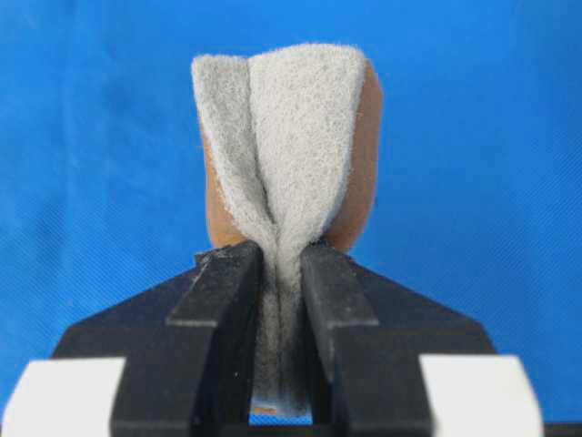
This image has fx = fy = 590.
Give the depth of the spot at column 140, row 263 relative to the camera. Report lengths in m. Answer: about 0.258 m
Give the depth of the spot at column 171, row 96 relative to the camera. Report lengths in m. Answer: about 0.286 m
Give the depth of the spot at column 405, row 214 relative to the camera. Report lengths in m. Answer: about 0.262 m
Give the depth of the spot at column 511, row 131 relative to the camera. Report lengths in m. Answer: about 0.278 m
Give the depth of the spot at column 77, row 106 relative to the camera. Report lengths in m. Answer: about 0.286 m
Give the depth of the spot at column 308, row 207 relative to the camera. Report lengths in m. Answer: about 0.146 m
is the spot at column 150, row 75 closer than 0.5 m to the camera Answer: yes
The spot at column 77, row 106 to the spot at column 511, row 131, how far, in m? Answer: about 0.207 m
